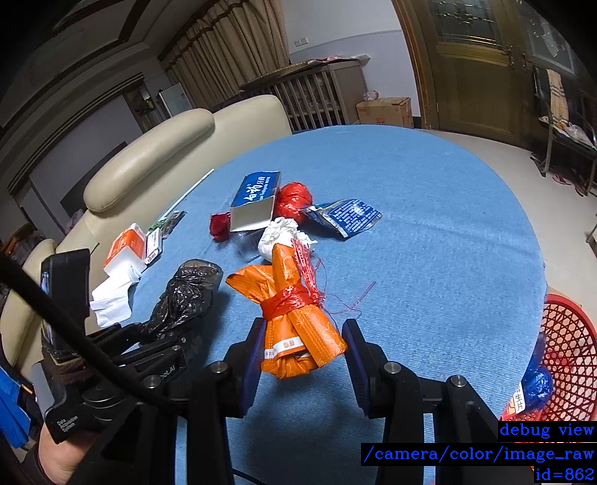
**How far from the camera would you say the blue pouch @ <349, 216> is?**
27.6 cm

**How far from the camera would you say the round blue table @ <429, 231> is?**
24.4 cm

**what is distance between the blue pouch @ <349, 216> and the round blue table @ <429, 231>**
10.2 cm

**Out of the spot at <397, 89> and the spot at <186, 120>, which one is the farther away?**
The spot at <397, 89>

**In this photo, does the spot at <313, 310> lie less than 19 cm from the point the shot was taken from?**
Yes

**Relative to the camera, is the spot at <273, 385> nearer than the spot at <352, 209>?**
Yes

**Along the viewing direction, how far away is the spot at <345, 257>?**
26.0 cm

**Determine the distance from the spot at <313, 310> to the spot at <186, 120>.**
78.3 cm

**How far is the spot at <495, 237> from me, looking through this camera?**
20.3 cm

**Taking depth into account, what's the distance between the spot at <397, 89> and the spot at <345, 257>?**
249.4 cm

